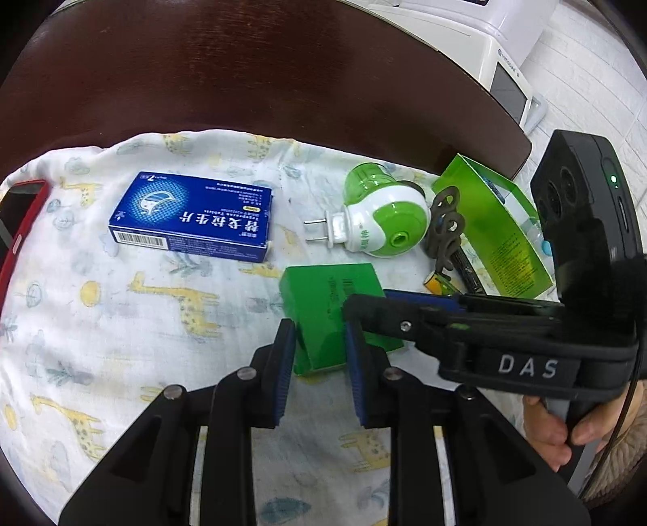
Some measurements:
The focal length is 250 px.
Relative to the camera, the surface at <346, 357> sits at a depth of 12.0cm.
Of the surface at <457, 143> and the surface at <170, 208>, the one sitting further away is the surface at <457, 143>.
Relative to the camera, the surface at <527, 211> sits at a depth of 39.0cm.
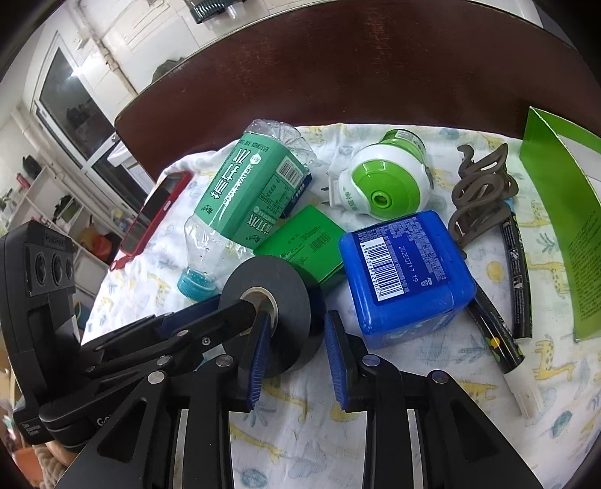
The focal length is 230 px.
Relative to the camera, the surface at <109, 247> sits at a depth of 163.2cm.
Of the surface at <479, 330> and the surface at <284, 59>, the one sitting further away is the surface at <284, 59>.
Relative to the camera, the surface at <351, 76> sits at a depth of 17.2cm.
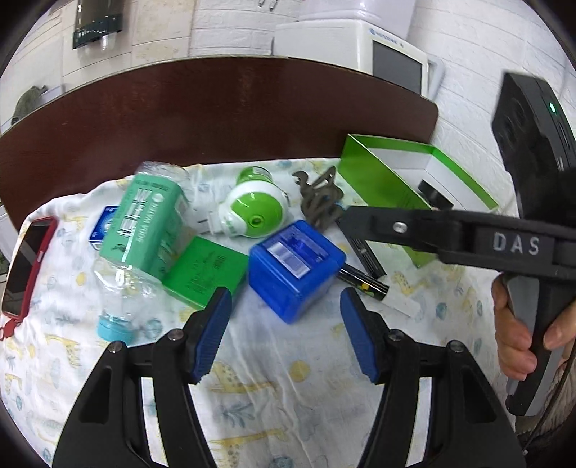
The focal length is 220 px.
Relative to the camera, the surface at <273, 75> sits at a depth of 21.5cm.
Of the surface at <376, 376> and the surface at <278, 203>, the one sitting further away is the surface at <278, 203>.
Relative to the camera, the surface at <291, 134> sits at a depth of 28.6cm.
